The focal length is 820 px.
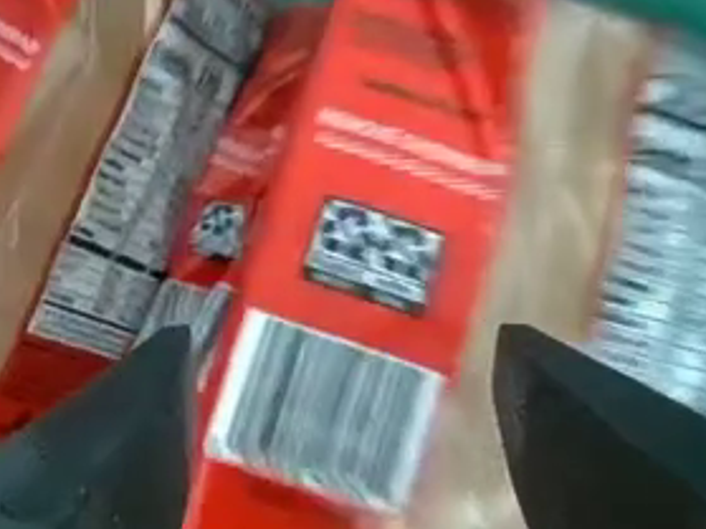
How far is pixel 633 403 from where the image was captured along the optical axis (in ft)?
0.28

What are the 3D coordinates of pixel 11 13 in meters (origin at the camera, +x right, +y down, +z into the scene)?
(-0.078, -0.057, 0.177)

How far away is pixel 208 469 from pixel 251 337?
0.082ft

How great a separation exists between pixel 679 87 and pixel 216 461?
131 mm

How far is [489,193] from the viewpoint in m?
0.17

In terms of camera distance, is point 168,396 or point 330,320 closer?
point 168,396

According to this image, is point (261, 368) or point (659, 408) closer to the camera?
point (659, 408)

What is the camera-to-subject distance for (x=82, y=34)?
0.611ft

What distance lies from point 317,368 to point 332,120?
1.91 inches

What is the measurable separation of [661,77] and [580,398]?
0.411 feet

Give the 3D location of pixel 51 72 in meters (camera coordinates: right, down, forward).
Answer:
(-0.070, -0.044, 0.182)

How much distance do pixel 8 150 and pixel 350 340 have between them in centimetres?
8.9

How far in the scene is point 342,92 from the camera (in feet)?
0.54

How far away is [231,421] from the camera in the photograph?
15.1cm

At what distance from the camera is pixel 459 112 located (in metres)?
0.17

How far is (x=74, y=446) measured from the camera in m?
0.07

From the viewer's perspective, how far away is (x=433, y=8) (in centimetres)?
17.0

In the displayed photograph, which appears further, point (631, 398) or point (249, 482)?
point (249, 482)

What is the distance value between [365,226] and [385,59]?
3.5 cm

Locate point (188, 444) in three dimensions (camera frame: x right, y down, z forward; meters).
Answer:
(-0.020, 0.021, 0.098)

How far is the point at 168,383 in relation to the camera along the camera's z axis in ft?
0.28
